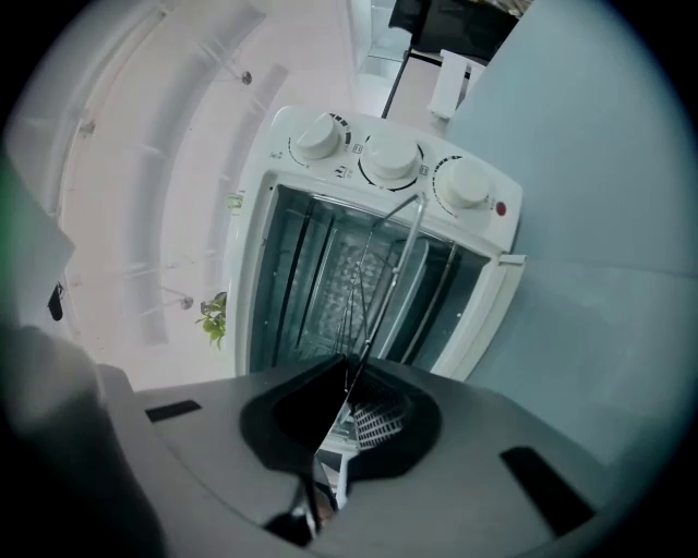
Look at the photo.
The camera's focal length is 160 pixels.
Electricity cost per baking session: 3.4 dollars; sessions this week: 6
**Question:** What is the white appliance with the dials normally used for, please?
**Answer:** Baking, toasting or heating food.

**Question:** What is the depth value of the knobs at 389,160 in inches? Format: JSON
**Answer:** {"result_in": 4.0}

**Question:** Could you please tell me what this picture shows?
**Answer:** It shows a gripper holding a thin metal wire object in front of an open white toaster oven.

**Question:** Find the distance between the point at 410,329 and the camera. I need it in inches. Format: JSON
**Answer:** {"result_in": 7.9}

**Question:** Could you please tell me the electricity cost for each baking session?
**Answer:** The electricity cost per baking session is 3.4 dollars.

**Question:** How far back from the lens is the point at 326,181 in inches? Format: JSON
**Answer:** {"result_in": 4.6}

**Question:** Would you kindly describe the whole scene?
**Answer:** A wide, round-edged camera view looks past a grey and black gripper towards a white countertop oven with its inside exposed. A bent metal wire piece extends from the gripper in front of the oven. Pale surfaces surround it, with a small green plant to the left and some dark and white items near the top.

